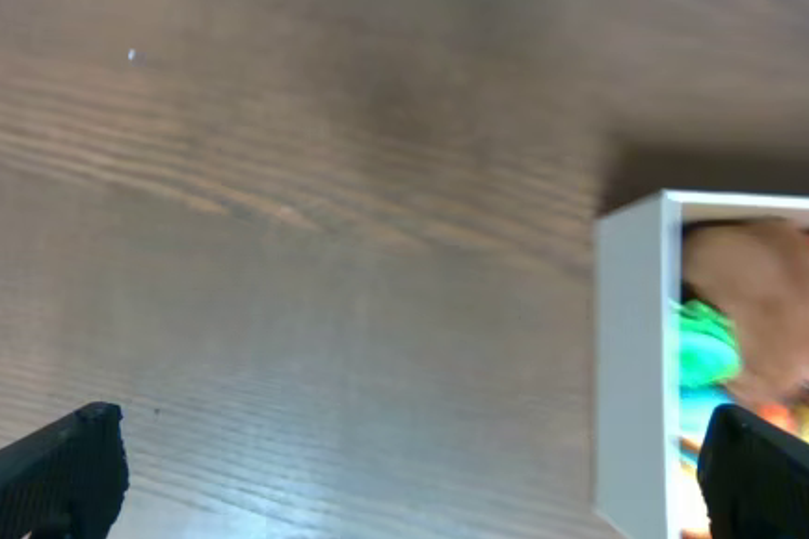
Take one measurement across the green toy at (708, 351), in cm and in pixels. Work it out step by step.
Real size ≈ 4.2 cm
Edges: (707, 305), (710, 383)
Size in the image = √((710 − 707)² + (383 − 305)²) = 78 px
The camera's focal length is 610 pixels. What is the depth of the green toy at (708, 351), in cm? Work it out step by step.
Distance = focal length × real size / size in the image = 610 × 4.2 / 78 = 32.8 cm
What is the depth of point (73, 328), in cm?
37.3
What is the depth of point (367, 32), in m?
0.42
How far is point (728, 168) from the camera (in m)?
0.42
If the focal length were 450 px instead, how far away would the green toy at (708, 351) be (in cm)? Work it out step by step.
Distance = focal length × real size / size in the image = 450 × 4.2 / 78 = 24.2 cm
